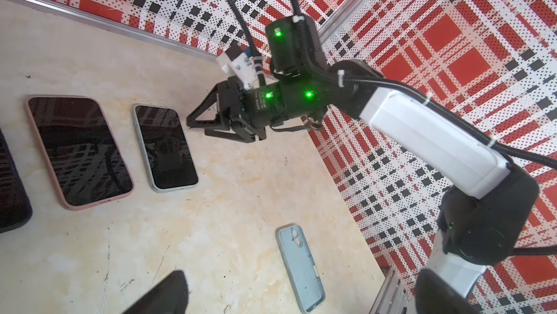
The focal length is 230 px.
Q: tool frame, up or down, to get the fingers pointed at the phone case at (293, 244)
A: down
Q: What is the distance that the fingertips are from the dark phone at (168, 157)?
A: 0.366 m
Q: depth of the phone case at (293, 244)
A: 0.493 m
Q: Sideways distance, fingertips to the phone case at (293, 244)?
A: 0.013 m left
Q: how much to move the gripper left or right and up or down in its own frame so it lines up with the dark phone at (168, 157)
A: 0.215 m left, 0.095 m down
